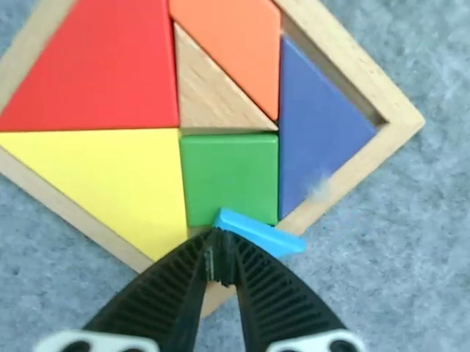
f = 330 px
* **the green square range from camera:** 0.117 meters.
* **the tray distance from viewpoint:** 0.100 meters.
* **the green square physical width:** 0.034 meters.
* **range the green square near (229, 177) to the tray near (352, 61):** 0.054 meters.
